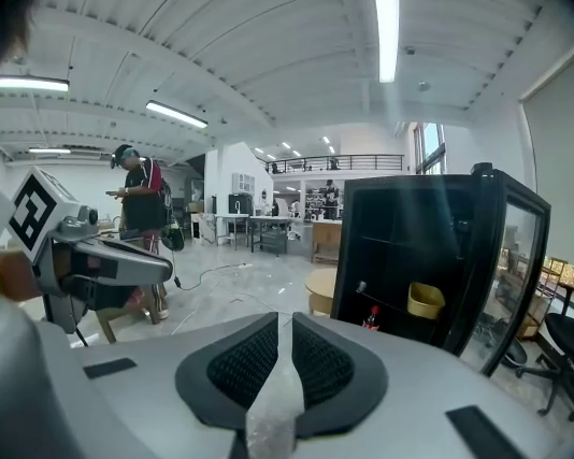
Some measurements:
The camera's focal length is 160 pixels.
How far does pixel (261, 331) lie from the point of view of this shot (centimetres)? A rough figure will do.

9 cm.

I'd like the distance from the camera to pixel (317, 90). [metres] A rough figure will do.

2.11 m.

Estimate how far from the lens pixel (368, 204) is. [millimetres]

484 mm.

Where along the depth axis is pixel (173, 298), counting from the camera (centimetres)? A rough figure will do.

144 cm.

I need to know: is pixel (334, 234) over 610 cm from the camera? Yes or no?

No.

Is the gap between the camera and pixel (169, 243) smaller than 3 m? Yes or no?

Yes.

